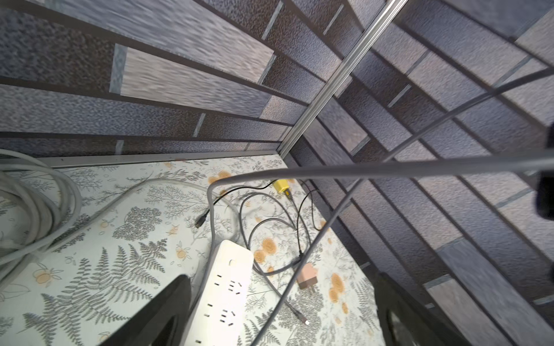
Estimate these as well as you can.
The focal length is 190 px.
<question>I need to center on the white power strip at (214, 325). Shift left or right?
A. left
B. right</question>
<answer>A</answer>
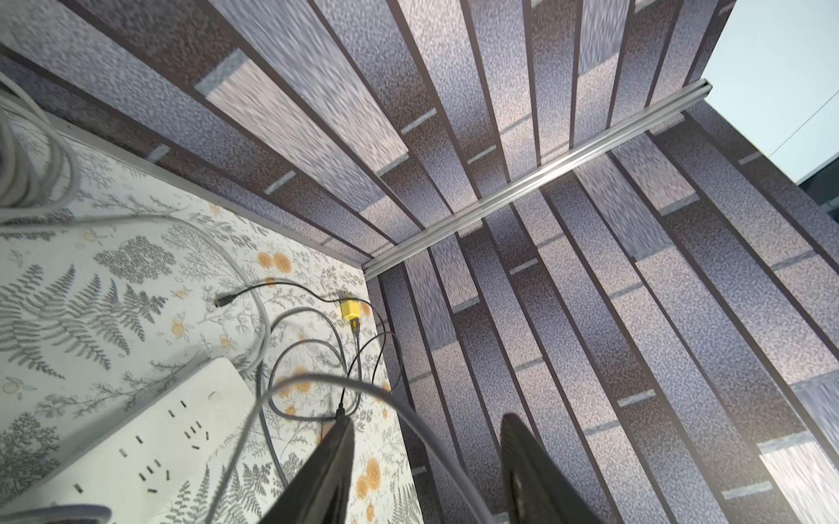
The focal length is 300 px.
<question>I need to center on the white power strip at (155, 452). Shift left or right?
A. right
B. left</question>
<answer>B</answer>
